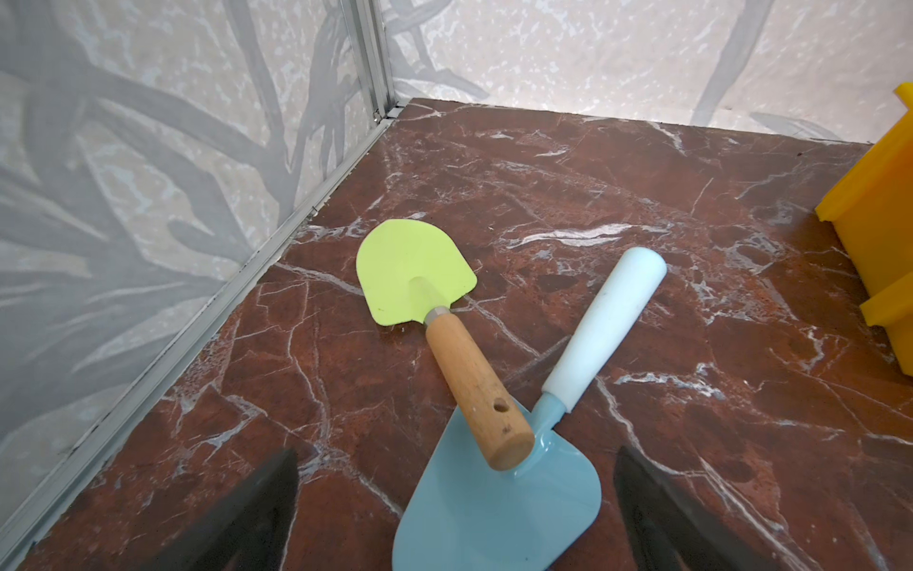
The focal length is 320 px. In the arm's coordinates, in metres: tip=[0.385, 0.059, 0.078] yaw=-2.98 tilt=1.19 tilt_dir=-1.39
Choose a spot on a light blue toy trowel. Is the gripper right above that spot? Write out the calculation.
Light blue toy trowel: pixel (483, 518)
Spot straight below the gripper: (460, 497)
Offset right in the image ≈ 0.009 m
Offset up in the image ≈ -0.007 m
Image right, in the arm's axes = (cos(yaw), sin(yaw)) = (cos(-2.98), sin(-2.98)) = (-0.987, -0.161)
Image up, in the arm's axes = (-sin(yaw), cos(yaw)) = (0.161, -0.987)
Move = offset right × image right + offset up × image up = 0.009 × (-0.987, -0.161) + (-0.007) × (0.161, -0.987) = (-0.010, 0.005) m
New position = tip + move = (0.385, 0.059) + (-0.010, 0.005) = (0.375, 0.064) m
Length of the move = √((-0.010)² + 0.005²) = 0.011 m
Lined up (within 0.02 m)? 0.011 < 0.02, so yes
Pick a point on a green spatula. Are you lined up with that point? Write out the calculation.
Green spatula: pixel (413, 270)
Spot straight below the gripper: (460, 497)
Offset right in the image ≈ -0.031 m
Offset up in the image ≈ 0.130 m
Image right, in the arm's axes = (cos(yaw), sin(yaw)) = (cos(-2.98), sin(-2.98)) = (-0.987, -0.161)
Image up, in the arm's axes = (-sin(yaw), cos(yaw)) = (0.161, -0.987)
Move = offset right × image right + offset up × image up = -0.031 × (-0.987, -0.161) + 0.130 × (0.161, -0.987) = (0.052, -0.123) m
New position = tip + move = (0.385, 0.059) + (0.052, -0.123) = (0.437, -0.064) m
Length of the move = √(0.052² + (-0.123)²) = 0.134 m
Lined up (within 0.02 m)? 0.134 ≥ 0.02, so no
